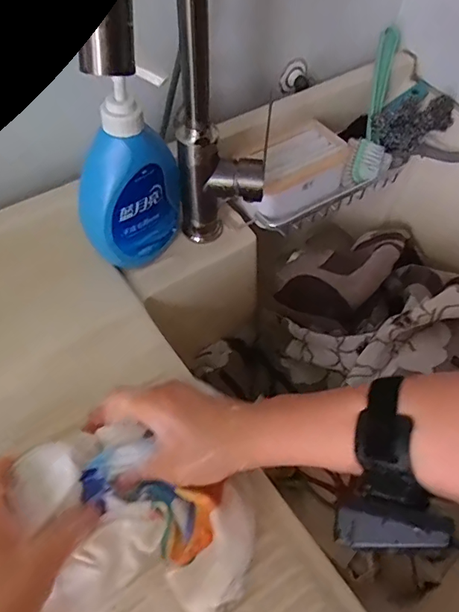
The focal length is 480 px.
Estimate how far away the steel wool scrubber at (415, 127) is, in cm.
59.8
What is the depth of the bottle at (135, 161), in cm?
44.4
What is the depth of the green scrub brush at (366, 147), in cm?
60.5
